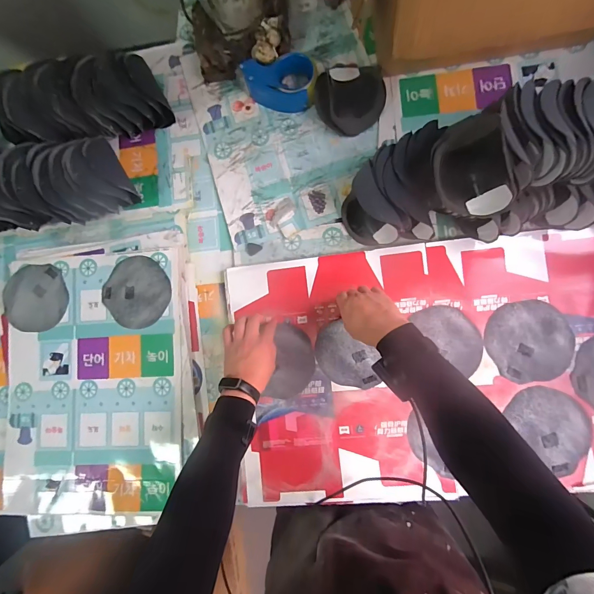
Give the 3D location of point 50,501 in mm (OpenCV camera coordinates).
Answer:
(-520, 432, 679)

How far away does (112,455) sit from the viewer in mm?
673

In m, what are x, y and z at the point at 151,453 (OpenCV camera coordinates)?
(-0.301, 0.323, 0.663)

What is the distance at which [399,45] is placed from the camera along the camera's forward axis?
559 millimetres

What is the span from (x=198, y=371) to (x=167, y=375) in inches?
2.53

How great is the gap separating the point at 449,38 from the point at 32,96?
0.817 m

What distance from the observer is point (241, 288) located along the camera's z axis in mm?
657

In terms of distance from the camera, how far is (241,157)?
2.310ft

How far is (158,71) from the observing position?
0.748 m

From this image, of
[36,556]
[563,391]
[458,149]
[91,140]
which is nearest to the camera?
[458,149]

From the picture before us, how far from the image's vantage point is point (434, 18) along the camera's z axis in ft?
1.699

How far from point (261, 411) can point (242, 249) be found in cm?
33.1

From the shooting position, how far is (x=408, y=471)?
0.597 m

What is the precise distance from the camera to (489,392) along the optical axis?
0.588m

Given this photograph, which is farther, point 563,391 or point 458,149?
point 563,391

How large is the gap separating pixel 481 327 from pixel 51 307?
0.897 meters

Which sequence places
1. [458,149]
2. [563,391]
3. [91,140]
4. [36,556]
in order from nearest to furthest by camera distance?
[458,149], [563,391], [91,140], [36,556]

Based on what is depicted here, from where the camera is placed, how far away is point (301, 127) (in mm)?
696

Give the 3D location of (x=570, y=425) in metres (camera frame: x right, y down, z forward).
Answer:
(0.494, 0.231, 0.580)

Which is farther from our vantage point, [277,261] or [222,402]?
[277,261]

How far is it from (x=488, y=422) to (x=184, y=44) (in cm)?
95.8

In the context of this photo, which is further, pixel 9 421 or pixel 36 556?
pixel 36 556

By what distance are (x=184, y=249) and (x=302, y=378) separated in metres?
0.371
